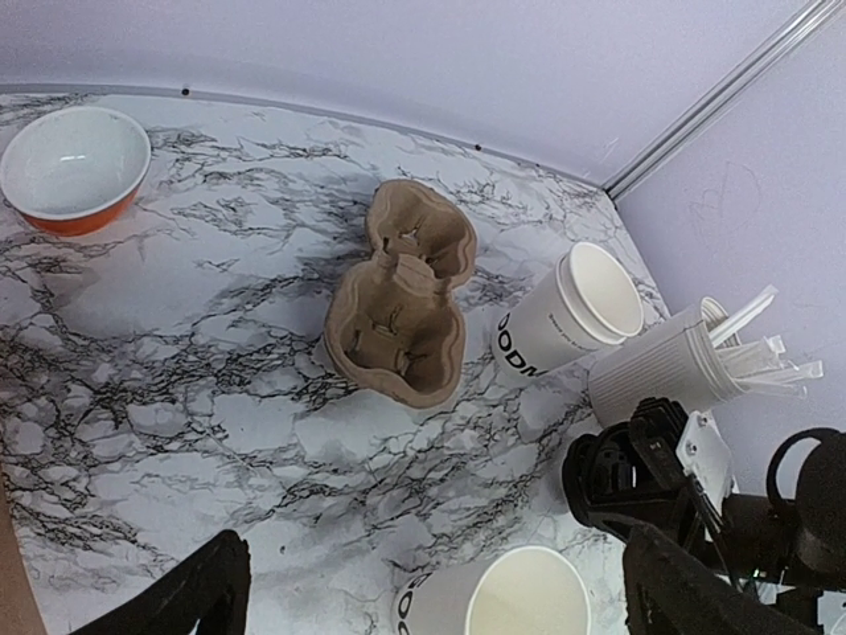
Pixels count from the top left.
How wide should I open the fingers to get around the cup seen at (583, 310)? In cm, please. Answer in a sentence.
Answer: The cup seen at (583, 310) is approximately 7.1 cm in width.
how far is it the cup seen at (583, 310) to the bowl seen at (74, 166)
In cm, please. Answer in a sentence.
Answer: The cup seen at (583, 310) and the bowl seen at (74, 166) sit about 41.4 cm from each other.
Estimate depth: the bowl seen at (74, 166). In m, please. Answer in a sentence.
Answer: Seen from the camera, the bowl seen at (74, 166) lies at a depth of 0.257 m.
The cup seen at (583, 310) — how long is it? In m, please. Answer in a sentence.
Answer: The longest measurement of the cup seen at (583, 310) is around 0.134 m.
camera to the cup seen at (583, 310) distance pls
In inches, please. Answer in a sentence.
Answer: The distance between the lens and the cup seen at (583, 310) is 12.6 in.
